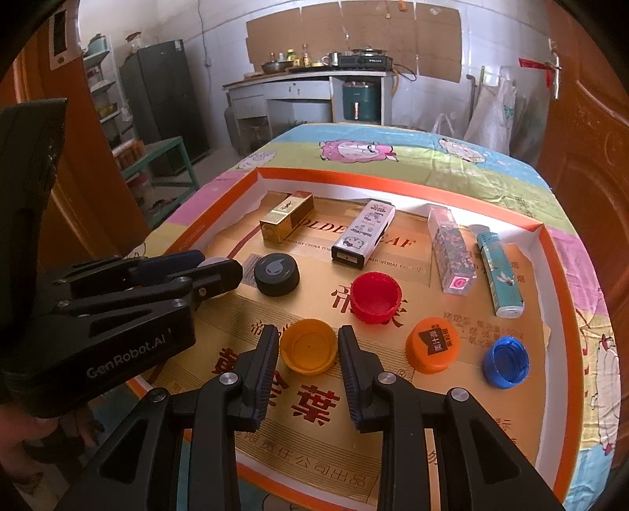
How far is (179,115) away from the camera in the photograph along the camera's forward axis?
1855mm

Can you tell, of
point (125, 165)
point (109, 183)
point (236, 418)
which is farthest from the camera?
point (125, 165)

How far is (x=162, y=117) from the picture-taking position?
1.693 metres

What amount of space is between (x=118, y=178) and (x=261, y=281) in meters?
0.215

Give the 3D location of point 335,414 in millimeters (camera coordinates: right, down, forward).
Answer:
(13, 75, 108)

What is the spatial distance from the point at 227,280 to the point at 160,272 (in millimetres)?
50

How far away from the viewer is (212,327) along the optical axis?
14.8 centimetres

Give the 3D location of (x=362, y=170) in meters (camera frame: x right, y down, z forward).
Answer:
(0.066, -0.125, 0.285)

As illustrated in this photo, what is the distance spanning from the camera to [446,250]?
14.7 cm

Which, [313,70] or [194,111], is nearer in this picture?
[313,70]

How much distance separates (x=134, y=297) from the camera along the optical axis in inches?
3.13

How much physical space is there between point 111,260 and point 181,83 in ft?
8.916

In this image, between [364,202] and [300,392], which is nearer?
[300,392]

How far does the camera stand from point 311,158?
323 millimetres

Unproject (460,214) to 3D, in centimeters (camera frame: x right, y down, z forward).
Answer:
(13.3, -4.9, 18.2)

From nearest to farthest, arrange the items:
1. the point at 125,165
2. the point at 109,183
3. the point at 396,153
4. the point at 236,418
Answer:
the point at 236,418 < the point at 109,183 < the point at 396,153 < the point at 125,165

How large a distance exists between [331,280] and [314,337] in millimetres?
49

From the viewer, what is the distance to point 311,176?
0.226m

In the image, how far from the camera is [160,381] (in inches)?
4.93

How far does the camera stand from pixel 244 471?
83mm

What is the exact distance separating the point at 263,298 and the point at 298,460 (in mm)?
103

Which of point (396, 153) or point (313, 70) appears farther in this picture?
point (313, 70)
